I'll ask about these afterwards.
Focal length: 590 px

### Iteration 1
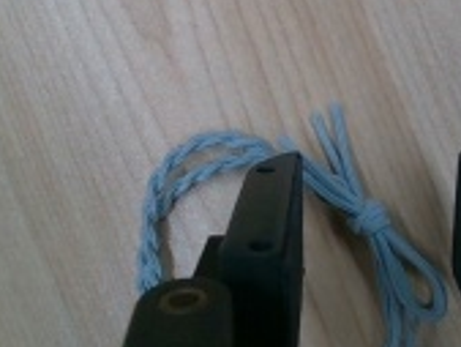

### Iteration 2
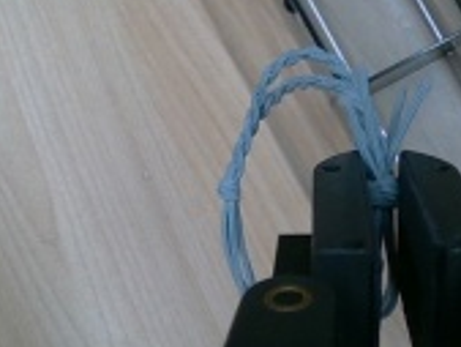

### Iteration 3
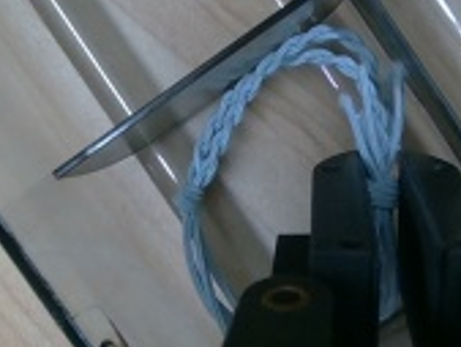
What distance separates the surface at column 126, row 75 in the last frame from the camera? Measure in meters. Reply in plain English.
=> That's 0.125 metres.
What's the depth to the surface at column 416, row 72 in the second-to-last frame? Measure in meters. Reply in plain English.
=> Approximately 0.211 metres.
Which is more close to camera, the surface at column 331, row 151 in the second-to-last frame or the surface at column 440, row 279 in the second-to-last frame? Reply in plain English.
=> Pretty sure it's the surface at column 440, row 279 in the second-to-last frame.
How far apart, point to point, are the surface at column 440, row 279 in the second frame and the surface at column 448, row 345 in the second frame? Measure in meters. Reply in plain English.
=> I'd say 0.009 metres.
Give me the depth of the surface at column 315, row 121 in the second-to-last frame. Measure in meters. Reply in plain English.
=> 0.212 metres.
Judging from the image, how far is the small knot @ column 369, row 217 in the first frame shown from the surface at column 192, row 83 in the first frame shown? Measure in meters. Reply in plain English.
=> About 0.043 metres apart.
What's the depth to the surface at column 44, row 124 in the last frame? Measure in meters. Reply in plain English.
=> Approximately 0.130 metres.
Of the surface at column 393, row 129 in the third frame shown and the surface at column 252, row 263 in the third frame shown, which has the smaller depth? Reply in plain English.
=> The surface at column 393, row 129 in the third frame shown is nearer the lens.
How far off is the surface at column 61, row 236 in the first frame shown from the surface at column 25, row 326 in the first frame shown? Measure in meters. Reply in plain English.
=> roughly 0.019 metres
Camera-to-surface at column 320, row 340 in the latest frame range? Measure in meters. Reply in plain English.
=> Around 0.063 metres.
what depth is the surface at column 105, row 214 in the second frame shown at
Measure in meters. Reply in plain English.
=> 0.215 metres.
